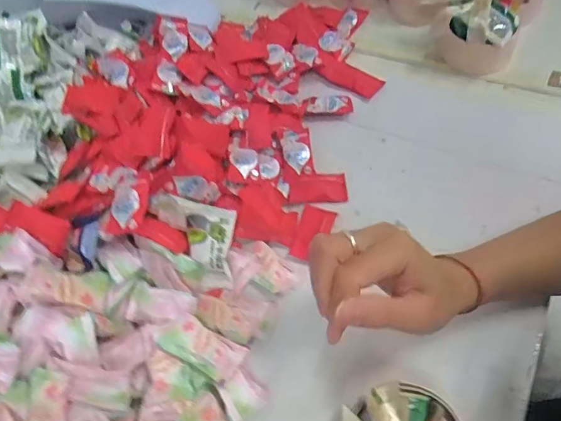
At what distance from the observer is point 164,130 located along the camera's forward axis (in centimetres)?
45.6

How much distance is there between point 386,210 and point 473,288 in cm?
14.9

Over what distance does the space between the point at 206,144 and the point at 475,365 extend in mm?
323

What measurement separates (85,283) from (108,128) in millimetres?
162

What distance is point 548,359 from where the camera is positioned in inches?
19.78

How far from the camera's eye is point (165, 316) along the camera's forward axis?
0.392m

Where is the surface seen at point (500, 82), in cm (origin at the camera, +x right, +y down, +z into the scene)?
(25.5, -14.8, 50.6)

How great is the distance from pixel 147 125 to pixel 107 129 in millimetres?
42

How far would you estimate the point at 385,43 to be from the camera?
56.3 centimetres

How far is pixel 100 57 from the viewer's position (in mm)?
538

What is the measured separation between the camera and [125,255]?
16.47 inches

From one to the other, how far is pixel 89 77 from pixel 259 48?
0.192 meters

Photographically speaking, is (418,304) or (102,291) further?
(102,291)

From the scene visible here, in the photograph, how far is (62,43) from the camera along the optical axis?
0.561 meters

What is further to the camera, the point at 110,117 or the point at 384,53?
the point at 384,53

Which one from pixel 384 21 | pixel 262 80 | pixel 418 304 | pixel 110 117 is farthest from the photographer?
pixel 384 21

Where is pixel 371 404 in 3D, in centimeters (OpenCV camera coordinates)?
(6.4, 13.8, 30.7)

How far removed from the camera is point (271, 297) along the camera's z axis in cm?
41.4

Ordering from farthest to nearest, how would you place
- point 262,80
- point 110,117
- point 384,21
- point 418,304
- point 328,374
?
point 384,21, point 262,80, point 110,117, point 328,374, point 418,304

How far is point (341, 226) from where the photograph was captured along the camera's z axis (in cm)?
44.5

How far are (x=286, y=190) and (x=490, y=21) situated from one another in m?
0.281

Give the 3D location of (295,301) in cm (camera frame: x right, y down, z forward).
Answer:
(1.4, 8.4, 40.7)

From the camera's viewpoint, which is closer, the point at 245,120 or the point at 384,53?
the point at 245,120
